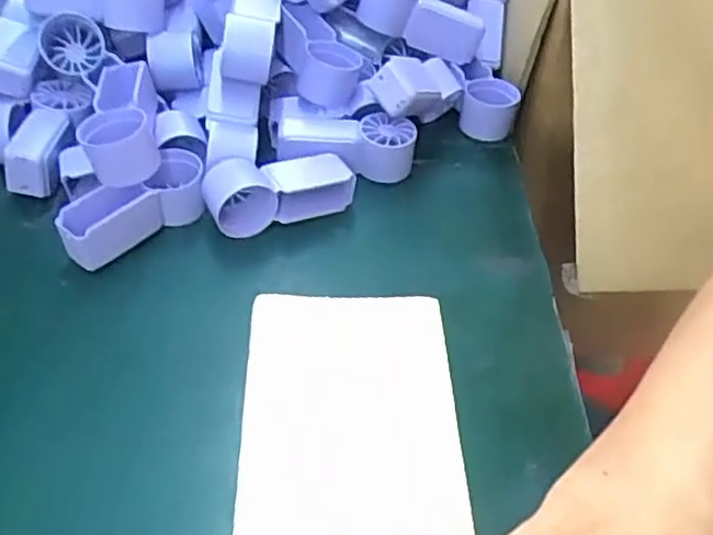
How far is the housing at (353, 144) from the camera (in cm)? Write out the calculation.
Edge pixels: (277, 127), (414, 154)
Real span: about 9.3 cm
Apparent span = sqrt((414 - 277)^2 + (154 - 127)^2) = 140 px
Focal length: about 710 px
Depth = focal length * real span / apparent span = 710 * 9.3 / 140 = 47.2 cm
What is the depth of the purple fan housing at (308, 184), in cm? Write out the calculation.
Edge pixels: (277, 194), (355, 176)
Real span: about 5.0 cm
Apparent span = sqrt((355 - 277)^2 + (194 - 176)^2) = 80 px
Depth = focal length * real span / apparent span = 710 * 5.0 / 80 = 44.4 cm
